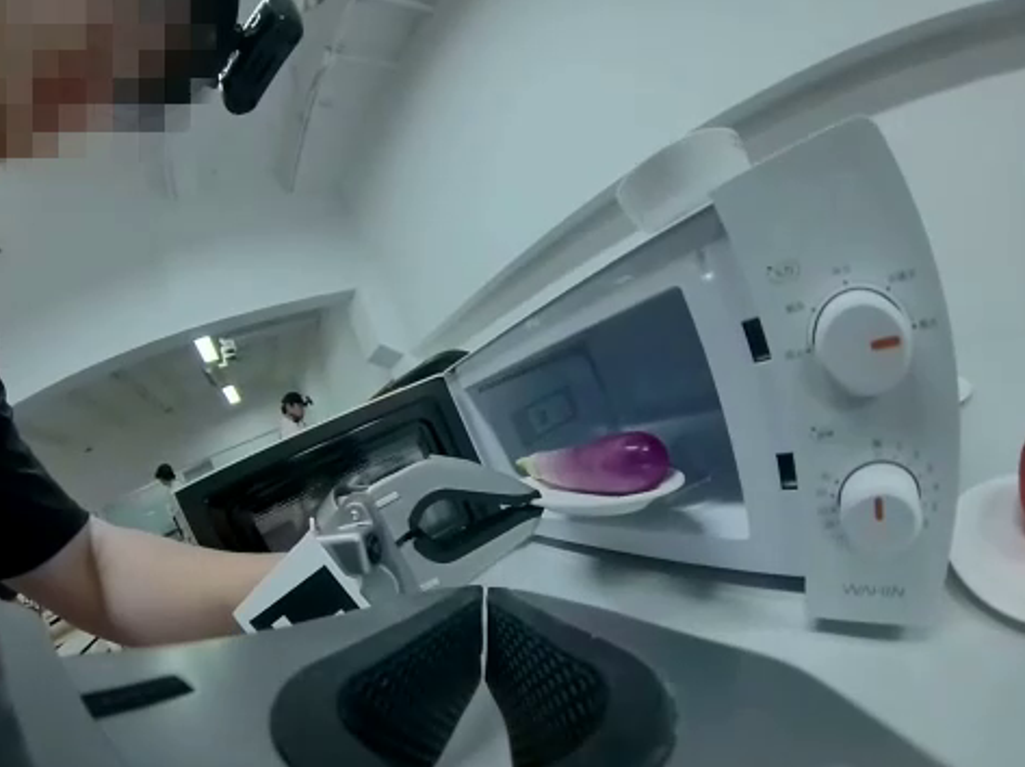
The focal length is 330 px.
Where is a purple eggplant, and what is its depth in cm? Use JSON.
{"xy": [618, 464], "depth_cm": 20.7}
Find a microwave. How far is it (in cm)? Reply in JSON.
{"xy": [779, 336], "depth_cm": 11.6}
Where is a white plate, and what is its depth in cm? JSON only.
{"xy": [566, 503], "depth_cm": 22.1}
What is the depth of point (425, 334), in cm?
224.2
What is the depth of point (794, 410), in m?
0.124
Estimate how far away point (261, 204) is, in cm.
194.3
